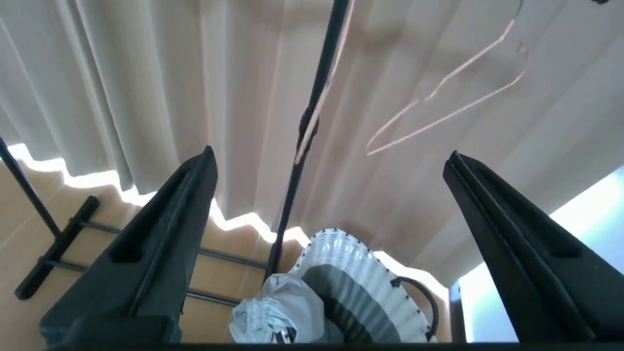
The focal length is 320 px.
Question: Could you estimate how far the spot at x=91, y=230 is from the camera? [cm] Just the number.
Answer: 110.7

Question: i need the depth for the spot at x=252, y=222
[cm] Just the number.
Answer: 125.1

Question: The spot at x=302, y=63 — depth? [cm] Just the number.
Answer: 75.9

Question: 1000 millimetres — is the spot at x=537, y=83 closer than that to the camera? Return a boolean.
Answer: true

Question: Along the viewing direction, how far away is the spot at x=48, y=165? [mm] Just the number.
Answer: 1186

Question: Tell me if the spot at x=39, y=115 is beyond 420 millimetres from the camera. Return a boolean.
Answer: true

